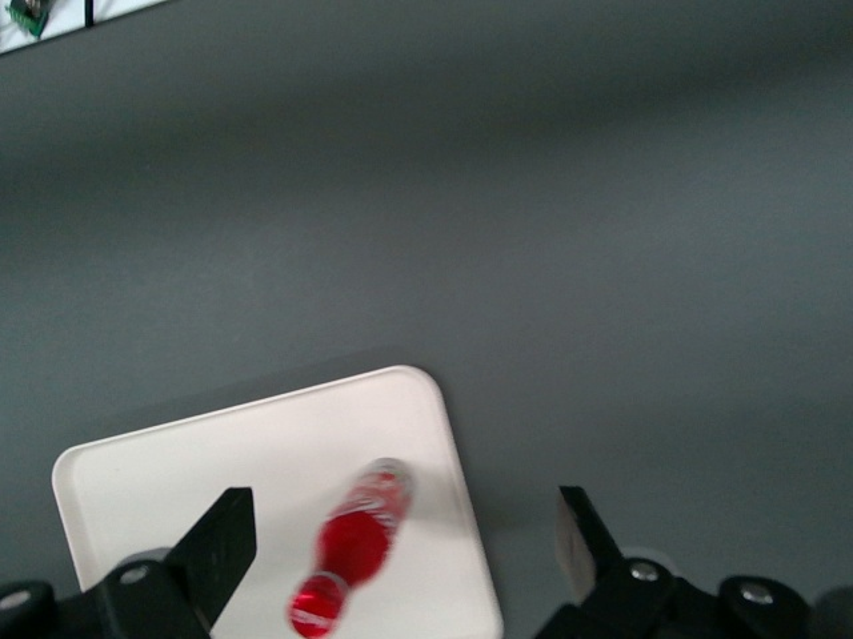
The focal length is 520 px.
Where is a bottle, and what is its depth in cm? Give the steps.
Pixel: (353, 543)
Opposite edges: (323, 527), (379, 569)
Span in the image = sqrt((379 - 323)^2 + (569 - 527)^2) = 70 px
Real span: about 4.0 cm
Depth = focal length * real span / span in the image = 520 * 4.0 / 70 = 29.7 cm
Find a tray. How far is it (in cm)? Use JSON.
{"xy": [200, 465], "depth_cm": 42.5}
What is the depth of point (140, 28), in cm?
41.8
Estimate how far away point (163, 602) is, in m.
0.09
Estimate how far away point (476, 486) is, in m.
0.40
